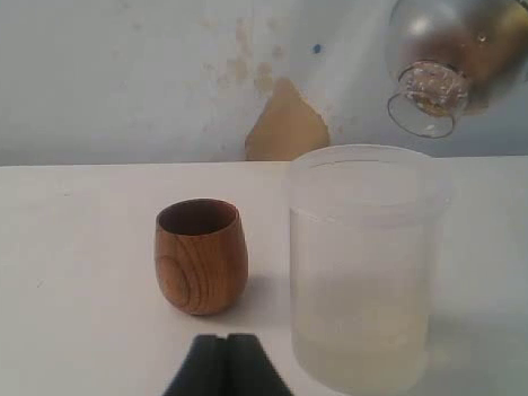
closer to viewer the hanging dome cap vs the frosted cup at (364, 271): The hanging dome cap
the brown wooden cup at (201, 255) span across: 7cm
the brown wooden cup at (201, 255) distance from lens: 40cm
